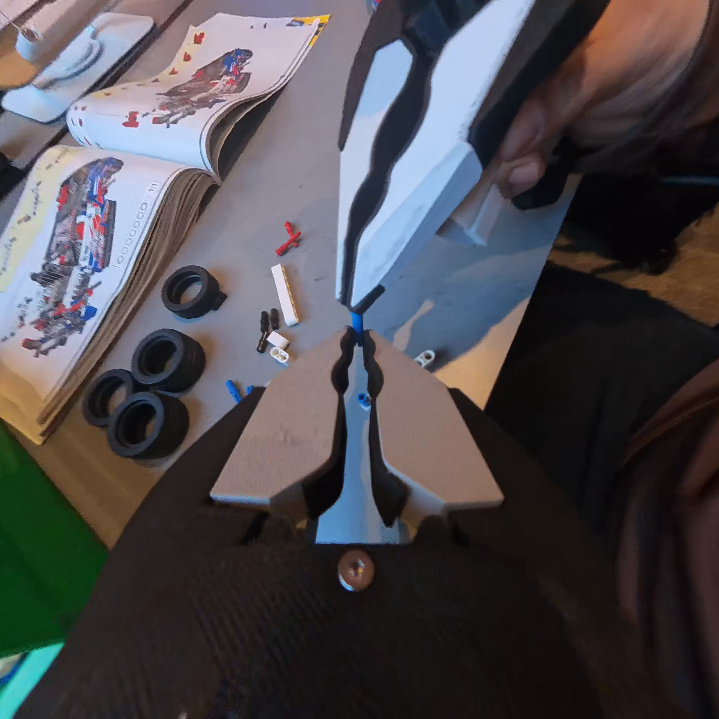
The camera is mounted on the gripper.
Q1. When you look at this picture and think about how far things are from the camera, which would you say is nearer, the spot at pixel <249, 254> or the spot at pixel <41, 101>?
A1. the spot at pixel <249, 254>

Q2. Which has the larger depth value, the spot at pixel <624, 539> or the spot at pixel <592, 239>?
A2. the spot at pixel <592, 239>

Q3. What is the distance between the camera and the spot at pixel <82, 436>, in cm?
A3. 22.6 cm

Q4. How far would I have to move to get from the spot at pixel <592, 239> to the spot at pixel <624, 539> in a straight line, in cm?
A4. 99.0 cm

